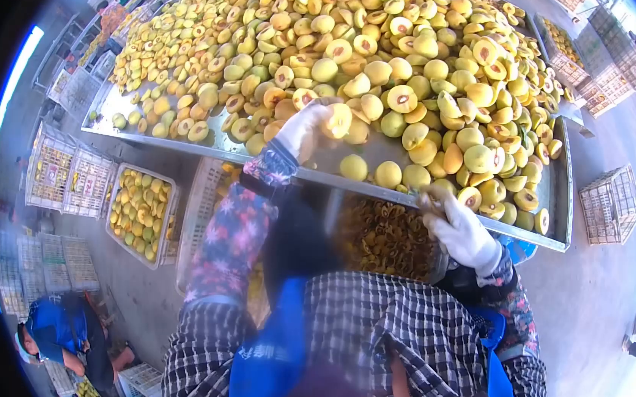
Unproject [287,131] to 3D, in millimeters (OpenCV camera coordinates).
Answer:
(-45, -95, 323)

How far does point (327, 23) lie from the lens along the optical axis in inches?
19.61

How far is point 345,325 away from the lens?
228 mm

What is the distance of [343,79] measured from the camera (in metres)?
0.512

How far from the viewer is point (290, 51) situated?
57.8cm

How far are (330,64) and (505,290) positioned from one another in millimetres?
572

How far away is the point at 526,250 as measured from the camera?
487 mm

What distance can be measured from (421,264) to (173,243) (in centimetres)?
96.1

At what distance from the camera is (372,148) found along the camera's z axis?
49.8 centimetres

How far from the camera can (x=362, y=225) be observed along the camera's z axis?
2.332 ft

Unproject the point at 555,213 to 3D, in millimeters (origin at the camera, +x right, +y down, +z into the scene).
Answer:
(625, 31, 373)

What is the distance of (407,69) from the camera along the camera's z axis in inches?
17.20

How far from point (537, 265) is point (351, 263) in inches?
35.10

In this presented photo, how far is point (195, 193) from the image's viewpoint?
2.497 feet

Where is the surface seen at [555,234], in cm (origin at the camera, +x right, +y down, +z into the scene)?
(60.1, 8.4, 35.5)

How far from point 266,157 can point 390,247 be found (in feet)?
1.620

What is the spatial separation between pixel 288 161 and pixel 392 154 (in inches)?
10.23

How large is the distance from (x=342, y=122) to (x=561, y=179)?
0.640m
